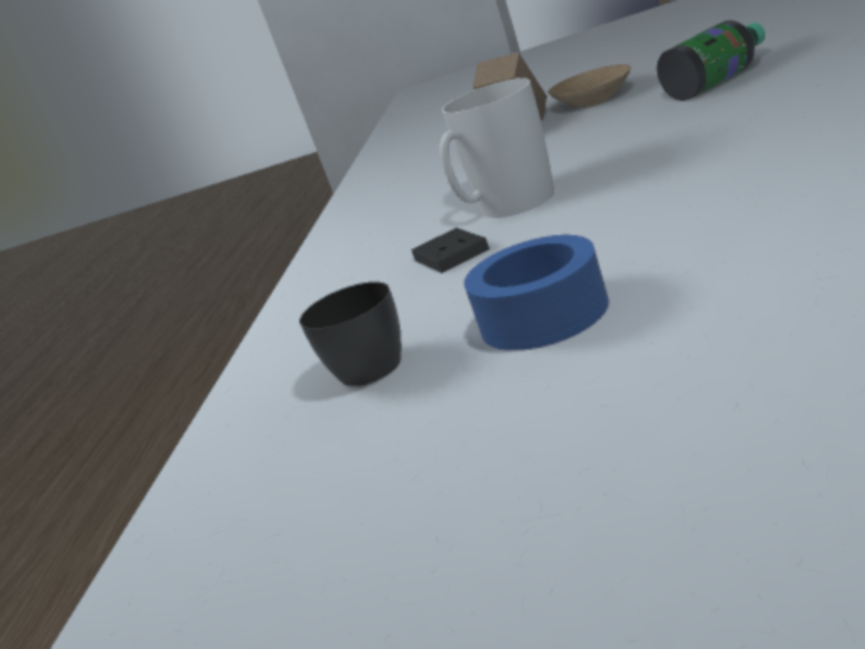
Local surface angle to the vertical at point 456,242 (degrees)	88°
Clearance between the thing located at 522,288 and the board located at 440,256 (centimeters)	13.5 centimetres
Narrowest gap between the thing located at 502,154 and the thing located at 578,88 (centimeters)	26.1 centimetres
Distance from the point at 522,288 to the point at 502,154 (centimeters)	31.3 centimetres
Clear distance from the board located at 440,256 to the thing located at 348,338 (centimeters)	14.4 centimetres
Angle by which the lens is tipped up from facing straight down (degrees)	67°
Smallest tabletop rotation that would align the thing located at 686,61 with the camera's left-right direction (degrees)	34°
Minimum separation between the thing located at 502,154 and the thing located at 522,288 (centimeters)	21.5 centimetres
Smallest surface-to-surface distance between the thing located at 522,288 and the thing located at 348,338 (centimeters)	5.8 centimetres
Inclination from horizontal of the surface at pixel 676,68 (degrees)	90°
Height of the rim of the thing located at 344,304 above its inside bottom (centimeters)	6.0 centimetres
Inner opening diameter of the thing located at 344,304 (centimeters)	7.7 centimetres
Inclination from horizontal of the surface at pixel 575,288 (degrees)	90°
